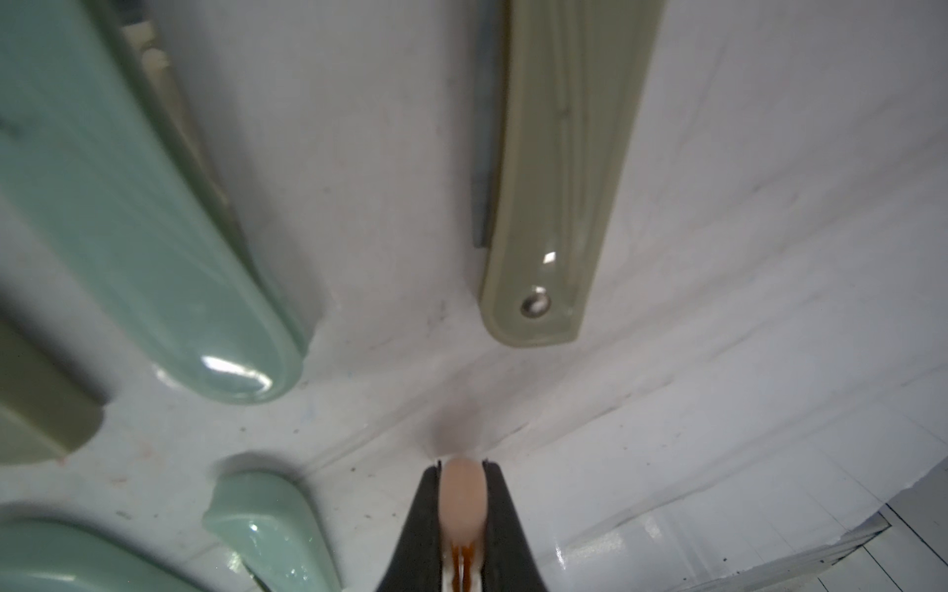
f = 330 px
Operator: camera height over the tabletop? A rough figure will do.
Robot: about 0.05 m
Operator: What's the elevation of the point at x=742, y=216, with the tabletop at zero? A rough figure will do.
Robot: about 0.00 m
